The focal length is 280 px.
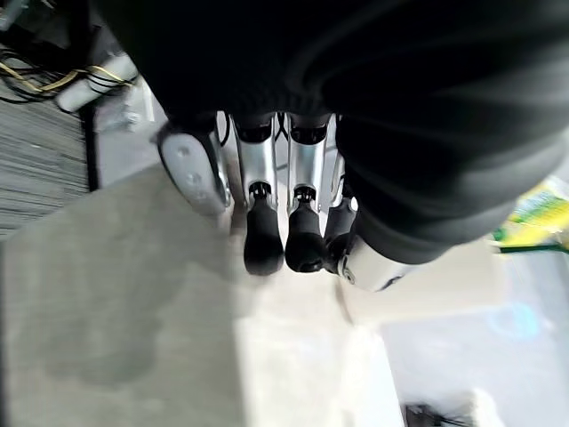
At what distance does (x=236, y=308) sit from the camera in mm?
120

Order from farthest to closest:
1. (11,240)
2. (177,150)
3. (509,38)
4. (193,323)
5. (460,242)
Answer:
(11,240) → (193,323) → (177,150) → (460,242) → (509,38)

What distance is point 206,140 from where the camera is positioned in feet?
0.320

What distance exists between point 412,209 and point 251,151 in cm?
8.2

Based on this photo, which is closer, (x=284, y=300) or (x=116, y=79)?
(x=284, y=300)

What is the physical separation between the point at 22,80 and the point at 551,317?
1.271m

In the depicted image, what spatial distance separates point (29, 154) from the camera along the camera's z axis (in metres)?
0.722

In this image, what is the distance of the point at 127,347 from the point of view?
138 mm

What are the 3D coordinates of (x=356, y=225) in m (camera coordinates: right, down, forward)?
(0.021, -0.001, 0.089)

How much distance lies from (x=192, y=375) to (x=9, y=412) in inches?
5.43

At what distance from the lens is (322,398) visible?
0.497 feet

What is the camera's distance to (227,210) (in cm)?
13.3

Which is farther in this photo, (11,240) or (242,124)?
(11,240)

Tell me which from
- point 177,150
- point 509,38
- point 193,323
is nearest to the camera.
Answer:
point 509,38

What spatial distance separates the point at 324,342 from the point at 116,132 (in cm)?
82.0

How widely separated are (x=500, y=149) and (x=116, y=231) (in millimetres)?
178

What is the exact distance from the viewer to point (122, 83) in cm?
73.6

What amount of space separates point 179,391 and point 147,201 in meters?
0.098

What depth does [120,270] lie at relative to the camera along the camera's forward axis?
0.504 ft

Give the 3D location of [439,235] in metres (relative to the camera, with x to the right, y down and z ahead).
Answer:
(0.034, 0.001, 0.064)

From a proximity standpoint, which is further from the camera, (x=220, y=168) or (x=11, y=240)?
(x=11, y=240)

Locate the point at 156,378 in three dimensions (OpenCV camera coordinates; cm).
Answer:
(-6.1, 6.8, 12.8)

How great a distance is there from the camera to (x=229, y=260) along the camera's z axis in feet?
0.414
